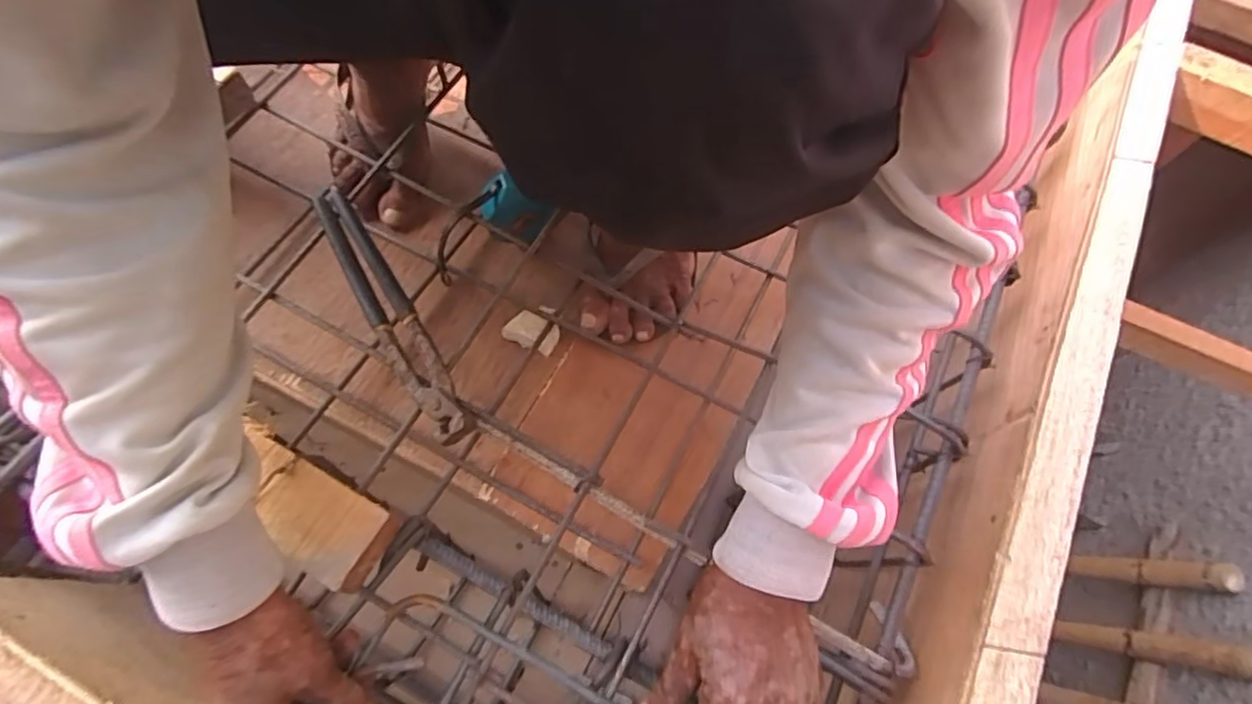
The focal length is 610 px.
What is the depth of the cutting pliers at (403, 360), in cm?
48.6
